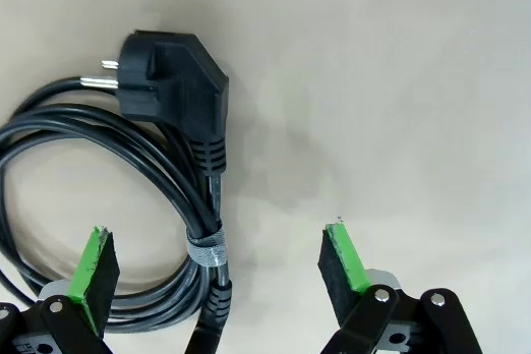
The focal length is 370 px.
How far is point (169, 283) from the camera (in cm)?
18.3
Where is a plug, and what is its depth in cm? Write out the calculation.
Location: (171, 82)
Edge pixels: (154, 122), (205, 50)
Apparent span = √((205 − 154)² + (122 − 50)²) = 88 px
Real span ≈ 3.2 cm
Distance from the camera = focal length × real span ÷ apparent span = 370 × 3.2 ÷ 88 = 13.5 cm
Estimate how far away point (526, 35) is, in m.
0.129
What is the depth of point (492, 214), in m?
0.165
